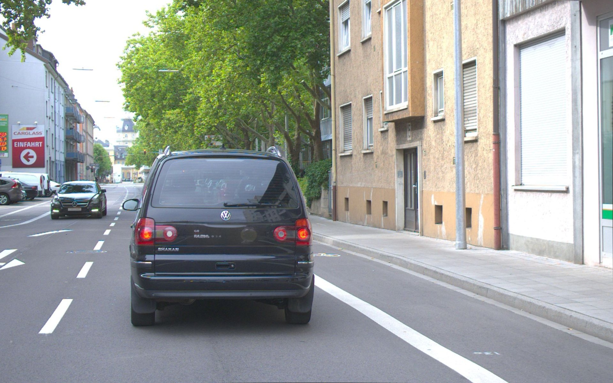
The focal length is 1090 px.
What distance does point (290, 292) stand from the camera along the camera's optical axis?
31.4ft

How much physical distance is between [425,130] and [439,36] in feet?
7.63

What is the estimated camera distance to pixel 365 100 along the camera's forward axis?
101 ft

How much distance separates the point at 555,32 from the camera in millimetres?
16773

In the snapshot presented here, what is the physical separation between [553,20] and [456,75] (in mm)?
5085

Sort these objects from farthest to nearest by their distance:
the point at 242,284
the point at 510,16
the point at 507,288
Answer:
the point at 510,16 > the point at 507,288 > the point at 242,284

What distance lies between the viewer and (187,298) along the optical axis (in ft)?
30.9

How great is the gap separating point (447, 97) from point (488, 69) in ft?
9.86

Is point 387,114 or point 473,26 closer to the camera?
point 473,26

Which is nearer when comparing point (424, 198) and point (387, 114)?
point (424, 198)

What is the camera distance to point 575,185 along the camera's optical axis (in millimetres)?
16183

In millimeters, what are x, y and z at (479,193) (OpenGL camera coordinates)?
(3263, -118, -20446)

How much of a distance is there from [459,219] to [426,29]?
4.37 metres

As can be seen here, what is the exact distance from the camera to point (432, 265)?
651 inches

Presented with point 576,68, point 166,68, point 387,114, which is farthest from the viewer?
point 166,68

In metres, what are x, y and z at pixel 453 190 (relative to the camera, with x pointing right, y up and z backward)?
(3.01, -0.06, -22.12)

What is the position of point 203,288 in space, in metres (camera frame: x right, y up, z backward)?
(-0.87, -0.86, -9.42)

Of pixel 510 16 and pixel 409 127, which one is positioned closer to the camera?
pixel 510 16

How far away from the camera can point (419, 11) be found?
23389 mm

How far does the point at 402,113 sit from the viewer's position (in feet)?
82.0

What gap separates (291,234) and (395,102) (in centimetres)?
1657

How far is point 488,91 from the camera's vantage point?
19.8 m

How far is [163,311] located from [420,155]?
53.0ft
